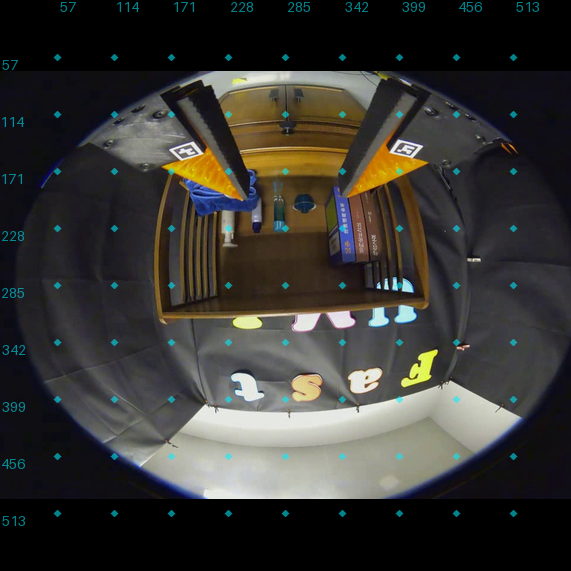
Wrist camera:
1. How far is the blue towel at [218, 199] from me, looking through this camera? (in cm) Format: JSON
{"value_cm": 41.6}
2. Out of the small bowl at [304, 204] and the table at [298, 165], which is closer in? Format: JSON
{"value": "table"}
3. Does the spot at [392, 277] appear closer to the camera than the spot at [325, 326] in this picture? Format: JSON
{"value": true}
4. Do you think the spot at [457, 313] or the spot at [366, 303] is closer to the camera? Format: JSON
{"value": "spot at [366, 303]"}
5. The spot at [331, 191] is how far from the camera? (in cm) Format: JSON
{"value_cm": 52.5}
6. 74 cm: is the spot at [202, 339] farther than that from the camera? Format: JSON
{"value": true}
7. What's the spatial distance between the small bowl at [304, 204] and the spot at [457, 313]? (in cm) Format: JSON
{"value_cm": 123.2}
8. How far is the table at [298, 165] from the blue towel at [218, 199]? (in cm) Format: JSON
{"value_cm": 21.8}
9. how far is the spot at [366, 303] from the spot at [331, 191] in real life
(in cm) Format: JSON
{"value_cm": 41.6}
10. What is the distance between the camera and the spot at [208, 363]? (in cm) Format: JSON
{"value_cm": 112.0}
